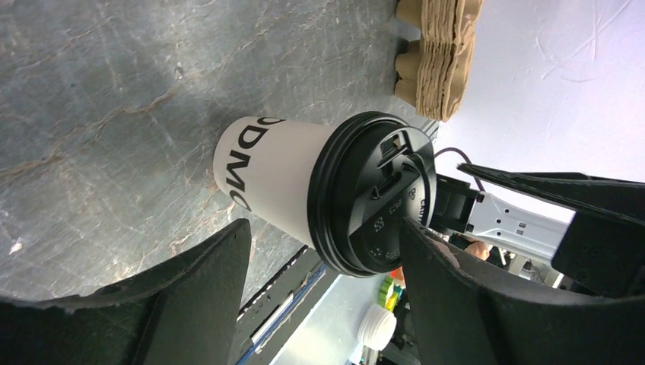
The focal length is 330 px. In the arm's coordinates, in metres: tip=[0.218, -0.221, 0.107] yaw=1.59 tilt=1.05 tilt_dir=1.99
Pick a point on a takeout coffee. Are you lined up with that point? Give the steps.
Takeout coffee: pixel (273, 175)
Going straight down, the gripper lands at: (323, 224)
Gap right in the picture ≈ 0.018 m (measured parallel to the ground, though from here the point appears left of the landing spot)
Gap up in the picture ≈ 0.004 m
Picture right, in the arm's axes = (cos(yaw), sin(yaw)) = (cos(1.59), sin(1.59)) = (-0.019, 1.000)
Picture up, in the arm's axes = (-sin(yaw), cos(yaw)) = (-1.000, -0.019)
Move = gap right × picture right + gap up × picture up = 0.018 × (-0.019, 1.000) + 0.004 × (-1.000, -0.019) = (-0.004, 0.018) m
New position = tip + move = (0.218, -0.221) + (-0.004, 0.018) = (0.214, -0.203) m
Length of the move = √((-0.004)² + 0.018²) = 0.018 m
Lined up (within 0.02 m)? 0.018 < 0.02, so yes
